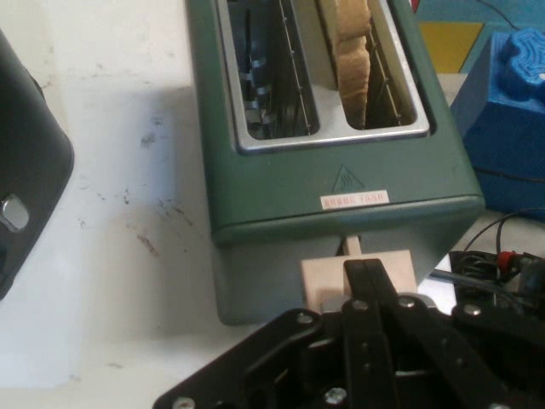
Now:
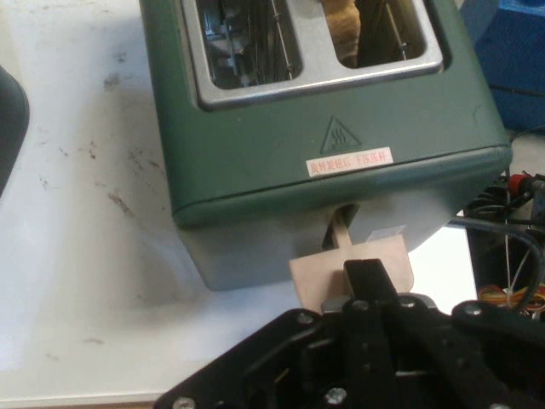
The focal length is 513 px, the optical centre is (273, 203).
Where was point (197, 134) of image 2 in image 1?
[234, 172]
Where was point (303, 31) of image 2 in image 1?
[320, 99]
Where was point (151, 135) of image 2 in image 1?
[178, 187]
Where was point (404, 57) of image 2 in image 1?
[400, 124]
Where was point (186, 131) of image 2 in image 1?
[226, 169]
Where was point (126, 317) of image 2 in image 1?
[145, 345]
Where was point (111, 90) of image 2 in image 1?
[146, 147]
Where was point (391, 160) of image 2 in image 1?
[387, 200]
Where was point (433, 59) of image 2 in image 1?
[422, 126]
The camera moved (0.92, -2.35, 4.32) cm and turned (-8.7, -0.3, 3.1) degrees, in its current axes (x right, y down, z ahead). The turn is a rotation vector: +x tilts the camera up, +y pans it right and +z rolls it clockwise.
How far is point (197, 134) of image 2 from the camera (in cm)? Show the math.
Same point in image 1: (234, 172)
Lens distortion: small
Corrected for the turn = (234, 172) rotated by (8.7, 0.3, -3.1) degrees = (232, 95)
Shift in y = 95 - 134 = -39 px
Pixels from centre = 95 - 203 = -108 px
Depth = (focal length * move down - pixels from centre * move ahead) / shift = (513 * (-2.35) - (-108) * 4.32) / (-39) = (-1205.55 - (-466.56)) / (-39) = -738.99 / (-39) = 18.9 cm
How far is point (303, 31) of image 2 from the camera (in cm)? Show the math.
Same point in image 1: (320, 99)
Lens distortion: small
Corrected for the turn = (320, 99) rotated by (8.7, 0.3, -3.1) degrees = (317, 12)
Shift in y = 12 - 31 = -19 px
Pixels from centre = 12 - 203 = -191 px
Depth = (focal length * move down - pixels from centre * move ahead) / shift = (513 * (-2.35) - (-191) * 4.32) / (-19) = (-1205.55 - (-825.12)) / (-19) = -380.43 / (-19) = 20.0 cm
